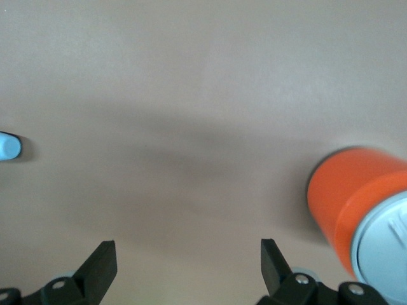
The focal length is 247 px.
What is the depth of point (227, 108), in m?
0.49
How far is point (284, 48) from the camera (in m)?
0.45
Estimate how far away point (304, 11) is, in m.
0.43
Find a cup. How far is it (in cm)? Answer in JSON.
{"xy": [9, 147], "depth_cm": 55.1}
